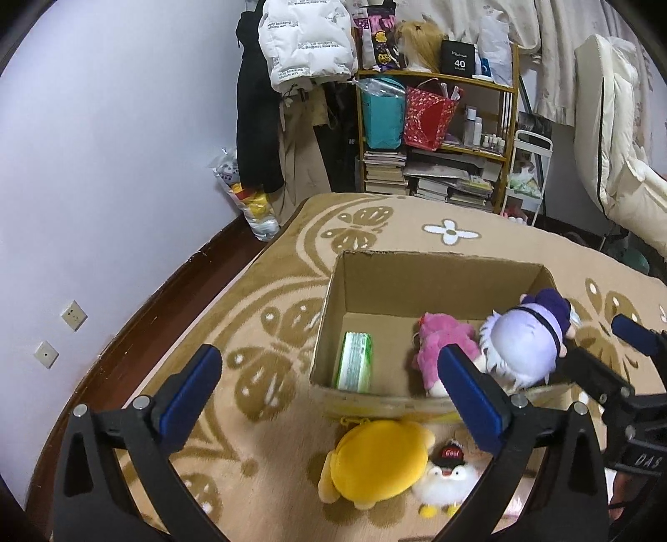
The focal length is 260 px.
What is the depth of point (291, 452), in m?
0.21
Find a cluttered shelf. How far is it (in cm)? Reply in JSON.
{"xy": [438, 138], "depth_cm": 88.5}
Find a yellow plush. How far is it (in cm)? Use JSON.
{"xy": [375, 463], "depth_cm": 17.1}
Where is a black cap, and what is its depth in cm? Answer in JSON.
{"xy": [449, 458], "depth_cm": 17.3}
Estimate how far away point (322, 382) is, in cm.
19.8
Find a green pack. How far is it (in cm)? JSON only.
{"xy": [354, 361], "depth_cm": 23.1}
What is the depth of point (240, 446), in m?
0.23
